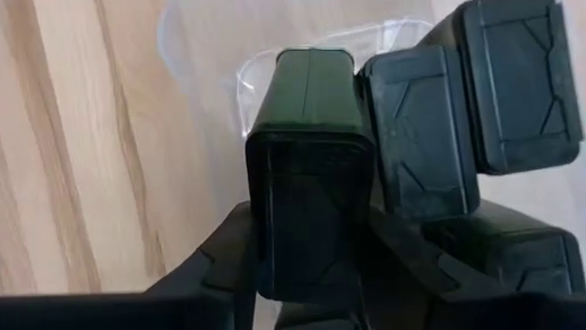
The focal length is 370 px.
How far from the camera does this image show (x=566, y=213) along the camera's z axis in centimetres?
19.9

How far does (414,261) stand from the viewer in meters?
0.070

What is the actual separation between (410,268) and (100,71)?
22.4cm

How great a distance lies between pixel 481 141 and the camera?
0.384ft

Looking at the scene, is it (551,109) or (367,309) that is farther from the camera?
(551,109)

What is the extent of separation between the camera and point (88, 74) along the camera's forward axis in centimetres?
22.3

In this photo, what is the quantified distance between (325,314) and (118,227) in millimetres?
156

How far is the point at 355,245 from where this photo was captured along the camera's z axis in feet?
0.304

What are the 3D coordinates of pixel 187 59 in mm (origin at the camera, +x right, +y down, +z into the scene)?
(-64, -64, 216)

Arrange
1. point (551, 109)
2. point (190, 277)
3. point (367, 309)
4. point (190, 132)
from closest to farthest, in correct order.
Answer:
1. point (190, 277)
2. point (367, 309)
3. point (551, 109)
4. point (190, 132)

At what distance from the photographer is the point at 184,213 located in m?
0.222

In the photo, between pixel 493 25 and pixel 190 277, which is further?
pixel 493 25

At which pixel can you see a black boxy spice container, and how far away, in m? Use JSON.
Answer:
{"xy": [307, 177], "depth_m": 0.088}

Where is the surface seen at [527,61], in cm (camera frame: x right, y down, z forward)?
(7.1, -3.2, 11.3)

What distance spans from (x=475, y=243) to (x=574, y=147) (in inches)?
1.64

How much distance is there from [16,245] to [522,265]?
284mm

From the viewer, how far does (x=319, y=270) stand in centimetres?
9.6

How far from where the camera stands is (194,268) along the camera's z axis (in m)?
0.066
